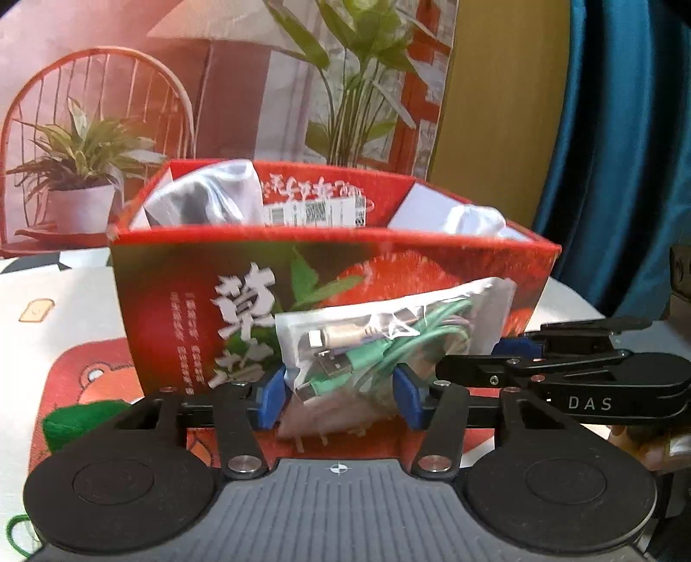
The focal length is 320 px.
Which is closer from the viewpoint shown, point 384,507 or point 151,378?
point 384,507

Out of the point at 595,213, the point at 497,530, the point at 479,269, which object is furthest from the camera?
the point at 595,213

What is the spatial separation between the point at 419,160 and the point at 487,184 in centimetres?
17.0

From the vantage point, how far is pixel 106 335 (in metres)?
0.219

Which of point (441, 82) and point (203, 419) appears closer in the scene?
point (203, 419)

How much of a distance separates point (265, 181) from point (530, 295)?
273mm

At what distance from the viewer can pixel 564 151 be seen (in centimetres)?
53.5

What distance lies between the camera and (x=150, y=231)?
0.347 feet

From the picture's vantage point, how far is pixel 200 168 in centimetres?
28.3

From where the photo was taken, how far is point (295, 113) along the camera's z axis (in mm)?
506

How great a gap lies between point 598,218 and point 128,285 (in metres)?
0.685

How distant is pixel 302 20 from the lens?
410 mm

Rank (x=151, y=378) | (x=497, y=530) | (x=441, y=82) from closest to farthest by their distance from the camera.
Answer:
1. (x=497, y=530)
2. (x=151, y=378)
3. (x=441, y=82)

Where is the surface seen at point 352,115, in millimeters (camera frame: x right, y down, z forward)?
(25, -324, 546)

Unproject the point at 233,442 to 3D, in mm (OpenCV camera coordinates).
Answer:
(-25, 36, 66)

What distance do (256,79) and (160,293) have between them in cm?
48.5

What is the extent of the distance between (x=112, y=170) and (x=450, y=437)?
579mm

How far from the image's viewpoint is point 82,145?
362 mm

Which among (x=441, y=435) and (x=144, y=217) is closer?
(x=441, y=435)

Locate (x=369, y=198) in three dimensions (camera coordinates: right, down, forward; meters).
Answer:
(0.036, -0.106, 0.371)

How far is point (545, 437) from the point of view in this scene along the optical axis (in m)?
0.059

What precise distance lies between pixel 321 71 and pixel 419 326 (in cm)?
52.2

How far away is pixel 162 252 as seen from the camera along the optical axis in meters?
0.110
